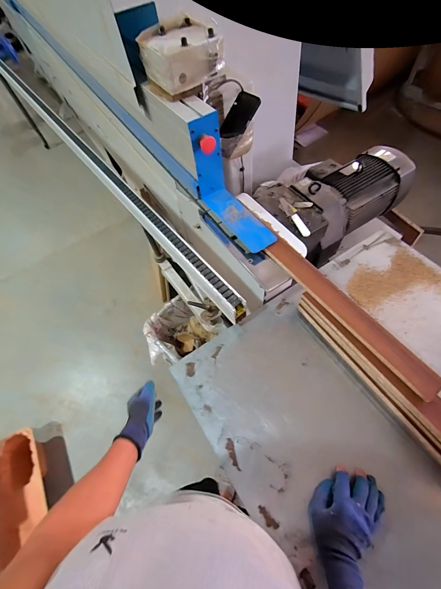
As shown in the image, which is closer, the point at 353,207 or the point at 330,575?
the point at 330,575

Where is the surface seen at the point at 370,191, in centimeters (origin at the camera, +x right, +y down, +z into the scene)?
(52.1, -35.9, 93.2)

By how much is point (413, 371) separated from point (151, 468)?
122.7cm

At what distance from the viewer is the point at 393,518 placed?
0.527m

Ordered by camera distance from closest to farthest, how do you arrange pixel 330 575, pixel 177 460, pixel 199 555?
1. pixel 199 555
2. pixel 330 575
3. pixel 177 460

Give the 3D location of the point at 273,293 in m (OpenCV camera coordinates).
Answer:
(0.158, -0.004, 0.800)

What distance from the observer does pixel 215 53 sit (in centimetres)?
64.0

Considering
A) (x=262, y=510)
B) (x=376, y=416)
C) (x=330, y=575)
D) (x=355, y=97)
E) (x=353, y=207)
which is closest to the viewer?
(x=330, y=575)

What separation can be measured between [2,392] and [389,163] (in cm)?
228.4

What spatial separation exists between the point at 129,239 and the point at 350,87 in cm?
178.4

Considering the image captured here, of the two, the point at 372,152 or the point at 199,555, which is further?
the point at 372,152

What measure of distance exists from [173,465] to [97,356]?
782 millimetres

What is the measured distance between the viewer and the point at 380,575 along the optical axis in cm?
50.8

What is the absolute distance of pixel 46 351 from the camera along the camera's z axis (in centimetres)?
160.6

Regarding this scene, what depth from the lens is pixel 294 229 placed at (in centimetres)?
79.3

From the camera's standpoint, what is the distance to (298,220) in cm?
81.1

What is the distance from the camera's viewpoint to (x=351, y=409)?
2.028 feet

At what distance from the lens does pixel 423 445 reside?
0.568m

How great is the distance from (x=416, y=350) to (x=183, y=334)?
42.12 inches

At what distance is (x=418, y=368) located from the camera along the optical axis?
0.545 m

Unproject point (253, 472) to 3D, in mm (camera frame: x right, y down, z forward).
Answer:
(70, 380, 572)

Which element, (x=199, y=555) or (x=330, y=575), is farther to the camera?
(x=330, y=575)

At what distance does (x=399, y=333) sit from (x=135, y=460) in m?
0.698
